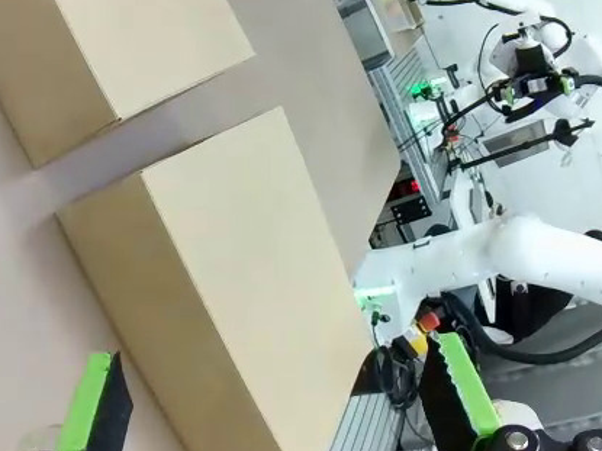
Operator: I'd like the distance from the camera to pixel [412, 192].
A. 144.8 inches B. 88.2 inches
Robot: B
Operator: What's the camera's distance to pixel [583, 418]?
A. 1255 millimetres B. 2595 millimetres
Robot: B
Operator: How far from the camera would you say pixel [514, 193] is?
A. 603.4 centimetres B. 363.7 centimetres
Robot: B
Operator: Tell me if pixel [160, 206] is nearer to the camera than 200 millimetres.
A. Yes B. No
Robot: B
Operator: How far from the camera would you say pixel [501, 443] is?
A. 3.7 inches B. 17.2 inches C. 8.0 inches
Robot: A
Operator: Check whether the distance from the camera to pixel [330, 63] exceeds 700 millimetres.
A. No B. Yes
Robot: B
